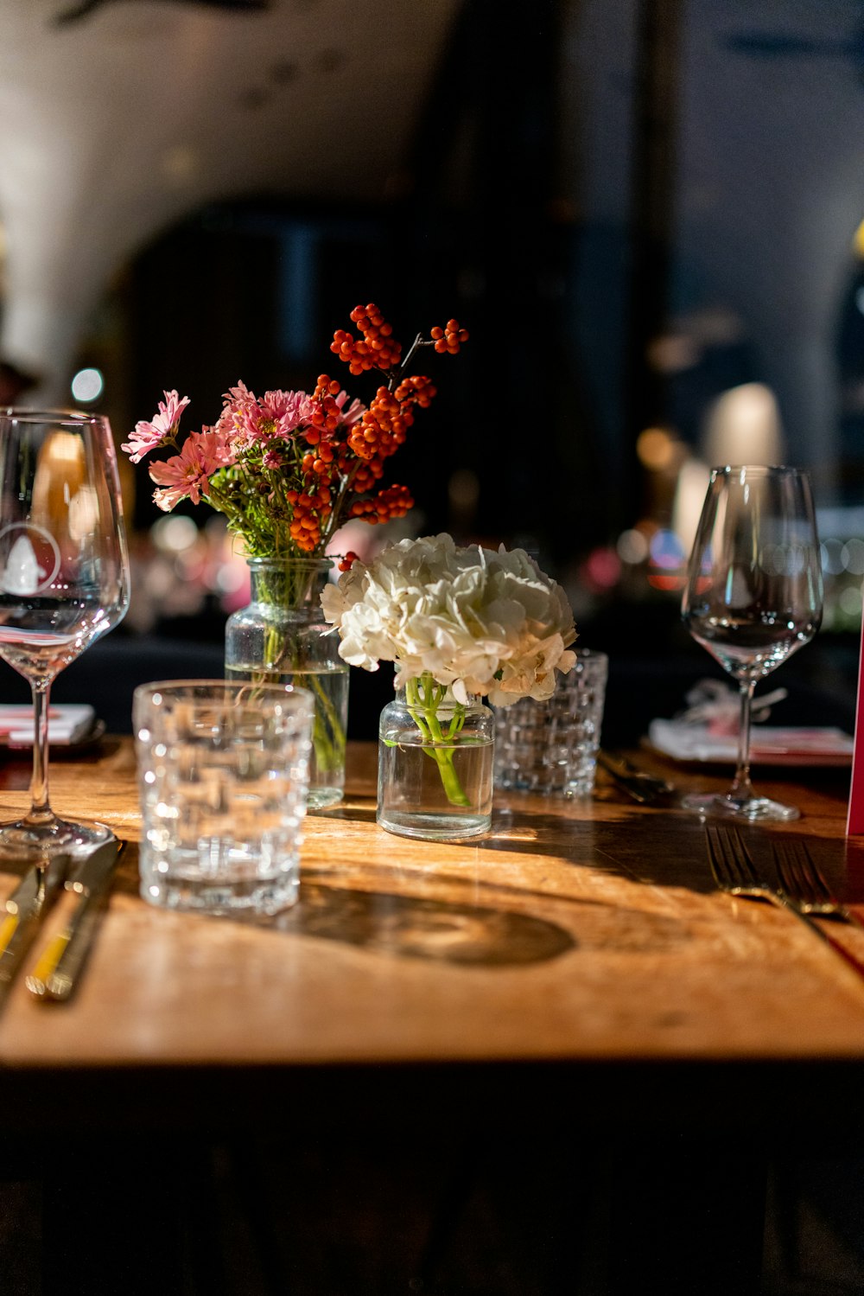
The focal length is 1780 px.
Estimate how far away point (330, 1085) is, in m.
0.709
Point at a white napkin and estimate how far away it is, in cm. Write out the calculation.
Position in the image: (759, 743)
Edge pixels: (648, 735), (850, 748)
Size in the image = sqrt((850 - 648)**2 + (748 - 735)**2) = 202 px
Real size ~ 14.6 cm
Distance = focal length * real size / size in the image = 1780 * 14.6 / 202 = 128.7 cm
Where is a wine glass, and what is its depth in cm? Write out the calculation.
Position in the image: (752, 599)
Edge pixels: (739, 817), (762, 467)
Size in the image = sqrt((762 - 739)**2 + (817 - 467)**2) = 351 px
Real size ~ 21.8 cm
Distance = focal length * real size / size in the image = 1780 * 21.8 / 351 = 110.6 cm
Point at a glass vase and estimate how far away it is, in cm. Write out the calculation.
Position in the image: (295, 657)
Edge pixels: (264, 558), (339, 800)
Size in the image = sqrt((339 - 264)**2 + (800 - 558)**2) = 253 px
Real size ~ 14.8 cm
Distance = focal length * real size / size in the image = 1780 * 14.8 / 253 = 104.1 cm
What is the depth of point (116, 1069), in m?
0.701
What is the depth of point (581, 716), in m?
1.136
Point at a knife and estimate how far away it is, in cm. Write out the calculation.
Position in the image: (77, 928)
Edge pixels: (43, 1002), (114, 838)
Size in the image = sqrt((114 - 43)**2 + (1002 - 838)**2) = 179 px
Real size ~ 8.0 cm
Distance = focal length * real size / size in the image = 1780 * 8.0 / 179 = 79.6 cm
